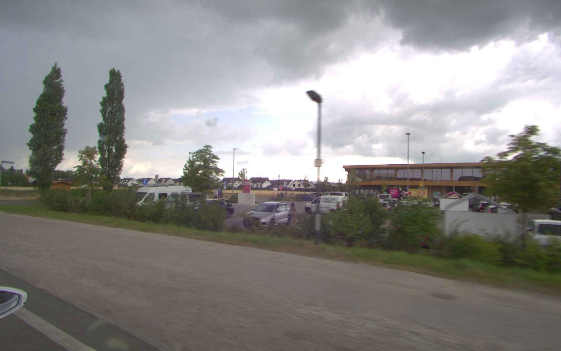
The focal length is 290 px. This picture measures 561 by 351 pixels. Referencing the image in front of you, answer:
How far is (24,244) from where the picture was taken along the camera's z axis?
293 inches

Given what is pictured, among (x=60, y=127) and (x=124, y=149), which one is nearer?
(x=60, y=127)

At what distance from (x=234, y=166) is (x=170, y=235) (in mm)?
35495

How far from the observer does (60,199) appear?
70.7ft

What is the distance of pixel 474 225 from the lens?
11.9 meters

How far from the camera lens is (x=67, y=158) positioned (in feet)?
113

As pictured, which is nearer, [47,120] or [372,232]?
[372,232]

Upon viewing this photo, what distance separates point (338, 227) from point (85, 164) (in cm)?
2287

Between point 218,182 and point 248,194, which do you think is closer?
point 218,182

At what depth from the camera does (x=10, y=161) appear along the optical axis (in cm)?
2314

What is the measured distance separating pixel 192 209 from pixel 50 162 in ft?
98.5

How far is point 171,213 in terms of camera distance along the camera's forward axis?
16448 millimetres

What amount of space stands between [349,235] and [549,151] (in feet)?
23.5

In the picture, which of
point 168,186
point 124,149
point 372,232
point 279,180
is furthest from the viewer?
point 279,180

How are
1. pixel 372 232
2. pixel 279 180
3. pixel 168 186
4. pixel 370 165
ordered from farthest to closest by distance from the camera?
pixel 279 180 > pixel 370 165 > pixel 168 186 > pixel 372 232

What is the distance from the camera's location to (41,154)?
32400mm

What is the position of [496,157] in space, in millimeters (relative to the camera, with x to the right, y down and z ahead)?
(7591, -784, 10082)

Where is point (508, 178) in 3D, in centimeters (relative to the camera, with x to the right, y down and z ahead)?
(796, -7, 1003)

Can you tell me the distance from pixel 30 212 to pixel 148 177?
1582 centimetres

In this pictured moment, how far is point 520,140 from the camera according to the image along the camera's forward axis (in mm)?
9348

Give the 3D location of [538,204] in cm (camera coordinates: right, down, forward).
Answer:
(817, 71, 908)

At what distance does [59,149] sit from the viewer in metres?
33.9

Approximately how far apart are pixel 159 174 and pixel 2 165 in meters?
15.4
